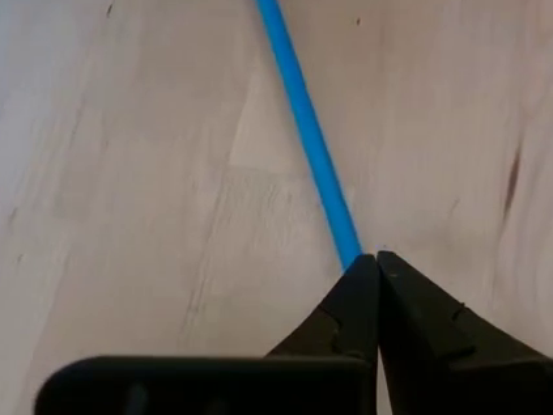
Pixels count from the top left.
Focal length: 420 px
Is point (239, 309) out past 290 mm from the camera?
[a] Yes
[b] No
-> [b] No
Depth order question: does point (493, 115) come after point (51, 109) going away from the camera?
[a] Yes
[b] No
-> [b] No
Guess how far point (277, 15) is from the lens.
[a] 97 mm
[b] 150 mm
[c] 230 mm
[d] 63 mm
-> [b] 150 mm
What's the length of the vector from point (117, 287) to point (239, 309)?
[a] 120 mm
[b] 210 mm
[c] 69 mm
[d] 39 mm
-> [d] 39 mm
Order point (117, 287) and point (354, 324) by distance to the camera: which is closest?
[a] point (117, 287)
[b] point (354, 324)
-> [b] point (354, 324)
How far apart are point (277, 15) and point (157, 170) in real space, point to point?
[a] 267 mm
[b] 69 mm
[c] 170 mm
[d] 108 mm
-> [b] 69 mm
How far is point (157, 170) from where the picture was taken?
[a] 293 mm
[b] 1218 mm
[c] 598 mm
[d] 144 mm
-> [d] 144 mm
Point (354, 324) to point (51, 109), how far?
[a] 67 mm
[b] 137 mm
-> [b] 137 mm
